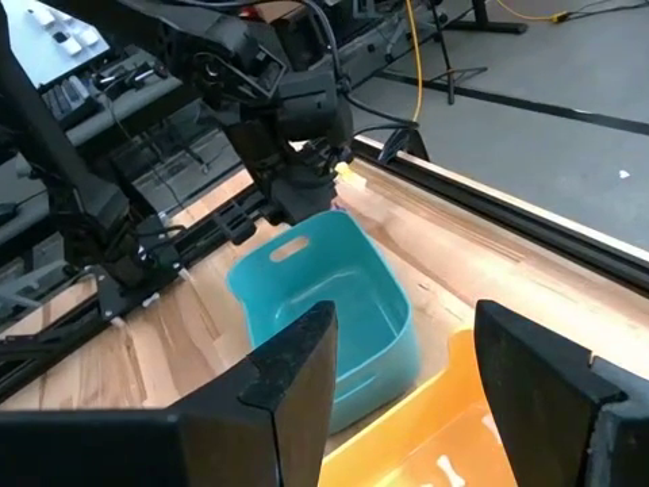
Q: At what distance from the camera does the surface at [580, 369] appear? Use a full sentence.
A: Along the camera's viewing axis, the surface at [580, 369] is 64 millimetres out.
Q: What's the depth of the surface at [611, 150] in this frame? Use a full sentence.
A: Looking through the camera, the surface at [611, 150] is about 1637 millimetres away.
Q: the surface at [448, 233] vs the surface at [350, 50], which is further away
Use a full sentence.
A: Between the surface at [448, 233] and the surface at [350, 50], the more distant from the lens is the surface at [350, 50].
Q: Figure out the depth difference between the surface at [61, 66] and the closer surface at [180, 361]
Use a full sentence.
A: The distance from the camera to the surface at [61, 66] exceeds that to the surface at [180, 361] by 2109 millimetres.
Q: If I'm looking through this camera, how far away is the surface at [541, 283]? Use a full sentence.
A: The camera sees the surface at [541, 283] at a depth of 382 millimetres.
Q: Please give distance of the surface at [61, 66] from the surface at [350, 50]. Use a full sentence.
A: Measured point to point, the surface at [61, 66] and the surface at [350, 50] are 1992 millimetres apart.
